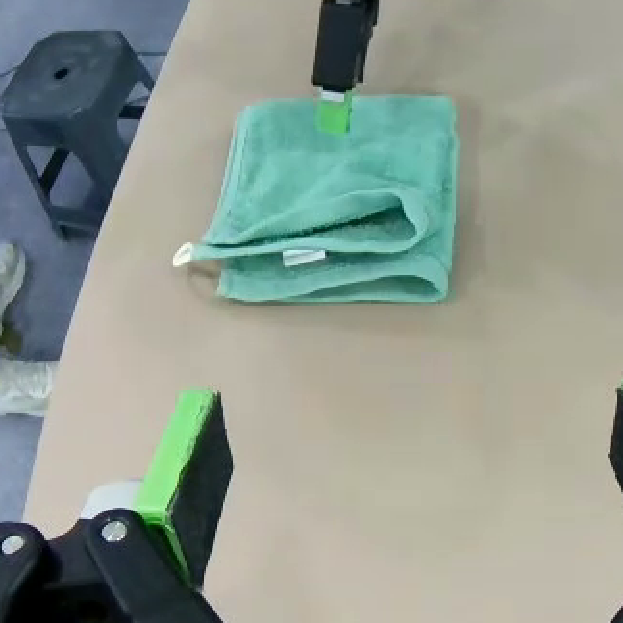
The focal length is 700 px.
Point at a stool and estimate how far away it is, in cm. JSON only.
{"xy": [64, 100], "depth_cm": 129.9}
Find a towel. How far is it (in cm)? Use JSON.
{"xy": [329, 218], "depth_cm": 49.6}
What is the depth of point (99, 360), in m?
0.46
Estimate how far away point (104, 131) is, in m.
1.33
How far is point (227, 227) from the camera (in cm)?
50.6
